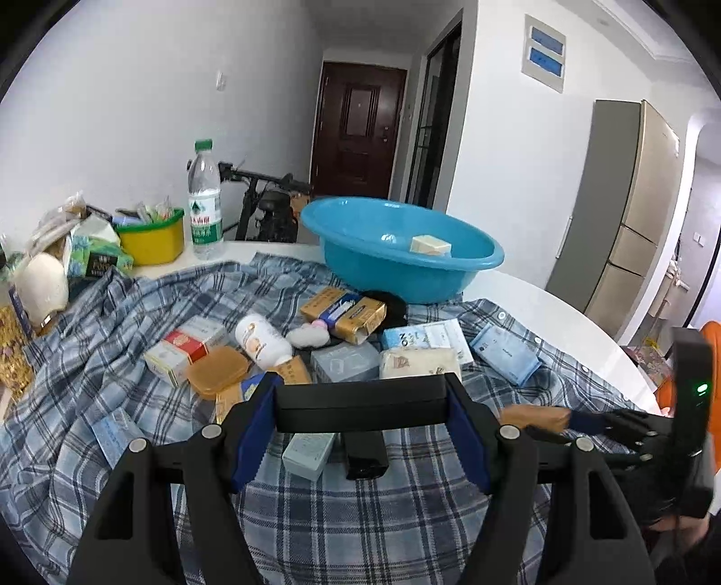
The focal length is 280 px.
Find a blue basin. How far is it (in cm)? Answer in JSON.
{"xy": [405, 274], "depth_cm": 34.4}
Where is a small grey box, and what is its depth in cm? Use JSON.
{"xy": [309, 452], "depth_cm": 17.7}
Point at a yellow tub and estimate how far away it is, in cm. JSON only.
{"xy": [150, 240], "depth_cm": 38.7}
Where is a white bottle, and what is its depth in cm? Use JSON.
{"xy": [264, 339], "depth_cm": 25.5}
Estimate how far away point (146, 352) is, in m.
0.227
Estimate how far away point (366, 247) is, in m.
0.315
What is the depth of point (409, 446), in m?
0.215
